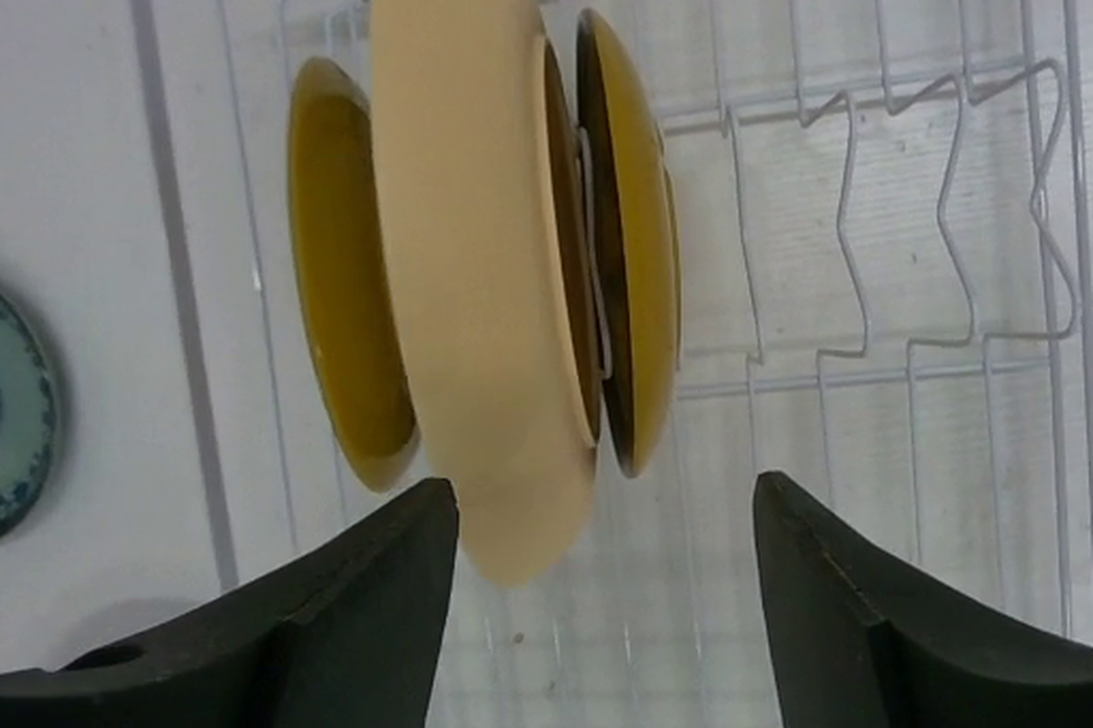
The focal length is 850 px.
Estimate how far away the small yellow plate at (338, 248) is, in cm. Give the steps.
Physical size ≈ 13.3 cm
Edge pixels: (311, 61), (377, 489)
Size in pixels = √((377 − 311)² + (489 − 61)²) = 433 px
Distance = focal length × physical size / size in pixels = 850 × 13.3 / 433 = 26.1 cm
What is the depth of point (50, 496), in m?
0.433
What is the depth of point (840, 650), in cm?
8.6
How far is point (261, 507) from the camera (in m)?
0.408
